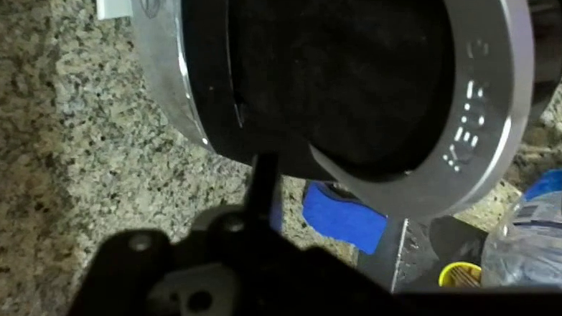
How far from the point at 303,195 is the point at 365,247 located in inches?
4.41

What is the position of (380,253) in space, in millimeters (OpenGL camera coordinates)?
(155, -148, -817)

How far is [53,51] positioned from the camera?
0.425 meters

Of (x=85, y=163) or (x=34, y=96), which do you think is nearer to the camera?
(x=34, y=96)

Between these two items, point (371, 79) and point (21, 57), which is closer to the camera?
point (371, 79)

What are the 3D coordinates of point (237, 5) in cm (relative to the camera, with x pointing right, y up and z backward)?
(-2.2, 7.9, -27.0)

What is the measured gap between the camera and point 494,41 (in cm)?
18.2

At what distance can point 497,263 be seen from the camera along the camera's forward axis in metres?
0.455

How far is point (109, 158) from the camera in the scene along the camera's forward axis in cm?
50.8

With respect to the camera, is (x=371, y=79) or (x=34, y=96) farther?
(x=34, y=96)

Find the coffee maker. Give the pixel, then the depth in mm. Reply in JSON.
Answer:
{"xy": [209, 6], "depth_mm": 285}

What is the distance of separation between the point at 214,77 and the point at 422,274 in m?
0.627

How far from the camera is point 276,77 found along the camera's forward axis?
27.0cm

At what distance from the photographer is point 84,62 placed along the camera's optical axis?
449 millimetres

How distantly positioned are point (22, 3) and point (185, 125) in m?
0.157

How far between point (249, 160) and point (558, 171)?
33.0cm

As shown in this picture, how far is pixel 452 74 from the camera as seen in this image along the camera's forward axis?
20.4 cm

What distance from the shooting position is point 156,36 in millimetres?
337
